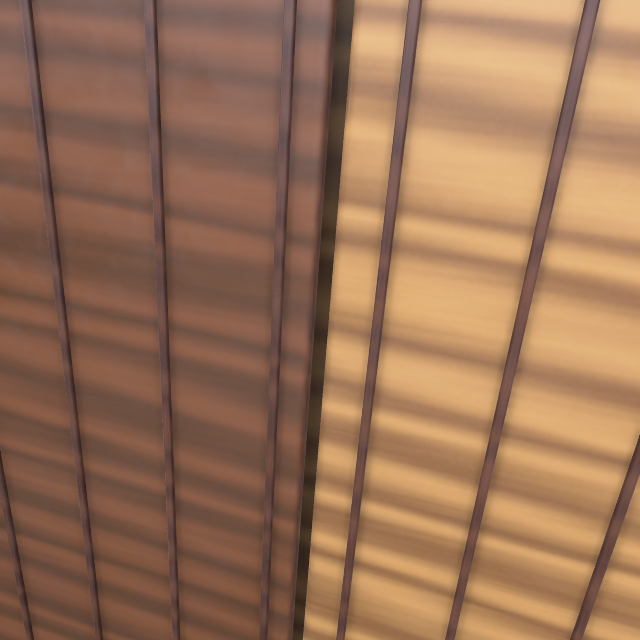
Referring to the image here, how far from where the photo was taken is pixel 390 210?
0.423 m

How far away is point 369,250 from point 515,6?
17.6 centimetres

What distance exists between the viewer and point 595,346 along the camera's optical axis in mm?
424

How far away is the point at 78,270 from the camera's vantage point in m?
0.523

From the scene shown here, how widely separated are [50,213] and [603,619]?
56.7 cm

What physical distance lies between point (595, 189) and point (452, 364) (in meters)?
0.156

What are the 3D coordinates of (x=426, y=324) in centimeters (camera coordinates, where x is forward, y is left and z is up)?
(45.3, -7.9, -0.3)

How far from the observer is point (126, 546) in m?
0.642

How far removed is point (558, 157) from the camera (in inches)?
14.99

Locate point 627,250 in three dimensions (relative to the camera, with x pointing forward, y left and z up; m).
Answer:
(0.395, -0.198, 0.045)

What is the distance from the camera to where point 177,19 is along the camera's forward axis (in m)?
0.419

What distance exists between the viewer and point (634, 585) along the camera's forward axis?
48.9cm

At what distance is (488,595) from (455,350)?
0.235 meters

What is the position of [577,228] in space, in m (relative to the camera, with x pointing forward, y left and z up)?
(0.398, -0.167, 0.059)

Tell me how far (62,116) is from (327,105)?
0.210 metres

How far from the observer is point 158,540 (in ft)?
2.049

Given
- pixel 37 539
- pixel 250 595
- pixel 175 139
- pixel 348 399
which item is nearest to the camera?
pixel 175 139

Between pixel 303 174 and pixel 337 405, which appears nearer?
pixel 303 174

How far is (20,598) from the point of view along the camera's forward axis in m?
0.723

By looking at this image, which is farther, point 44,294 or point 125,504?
point 125,504

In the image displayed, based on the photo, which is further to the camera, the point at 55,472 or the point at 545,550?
the point at 55,472

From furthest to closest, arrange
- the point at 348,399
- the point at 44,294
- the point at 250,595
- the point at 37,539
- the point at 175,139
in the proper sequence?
the point at 37,539, the point at 250,595, the point at 44,294, the point at 348,399, the point at 175,139

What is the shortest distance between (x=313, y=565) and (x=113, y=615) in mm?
274
